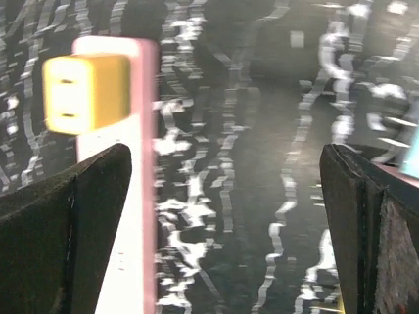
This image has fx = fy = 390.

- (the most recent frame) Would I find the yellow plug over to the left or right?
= left
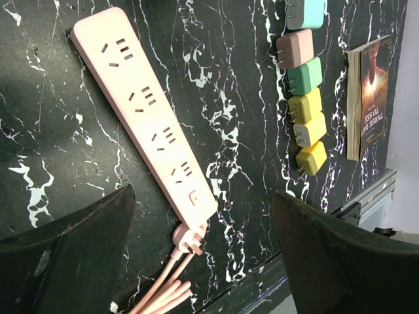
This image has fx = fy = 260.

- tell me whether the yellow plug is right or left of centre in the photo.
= right
